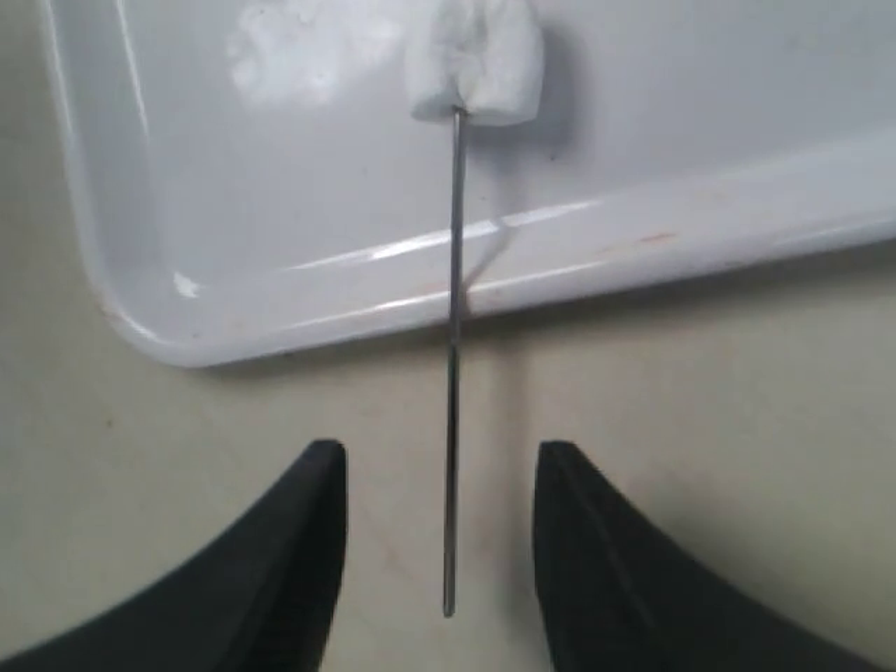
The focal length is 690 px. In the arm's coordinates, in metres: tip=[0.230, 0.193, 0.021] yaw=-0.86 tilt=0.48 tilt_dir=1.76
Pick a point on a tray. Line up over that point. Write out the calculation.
Tray: pixel (128, 210)
Where the gripper would land: (503, 436)
Gap right in the image ≈ -0.102 m
Gap up in the image ≈ 0.047 m
Image right, in the arm's axes = (cos(yaw), sin(yaw)) = (cos(-0.86), sin(-0.86)) = (0.652, -0.758)
Image up, in the arm's axes = (-sin(yaw), cos(yaw)) = (0.758, 0.652)
Move = gap right × image right + gap up × image up = -0.102 × (0.652, -0.758) + 0.047 × (0.758, 0.652) = (-0.031, 0.108) m
New position = tip + move = (0.230, 0.193) + (-0.031, 0.108) = (0.199, 0.301) m
Distance to move = √((-0.031)² + 0.108²) = 0.112 m
Already lined up (within 0.02 m)? 0.112 ≥ 0.02, so no
